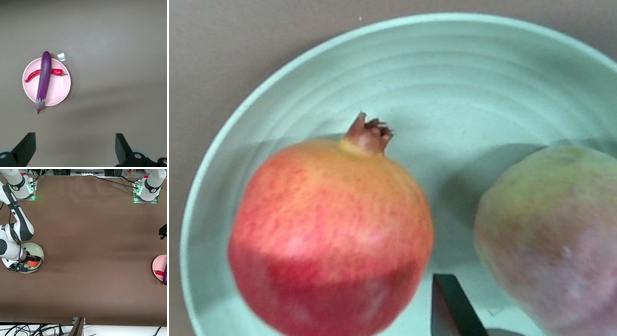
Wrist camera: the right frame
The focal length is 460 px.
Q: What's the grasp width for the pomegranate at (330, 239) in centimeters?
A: Something like 7.6cm.
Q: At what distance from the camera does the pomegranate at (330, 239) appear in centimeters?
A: That's 15.0cm.
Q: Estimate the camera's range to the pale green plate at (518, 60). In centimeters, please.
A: Around 19.0cm.
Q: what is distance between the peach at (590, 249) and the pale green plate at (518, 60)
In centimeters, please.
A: Roughly 7.8cm in a straight line.
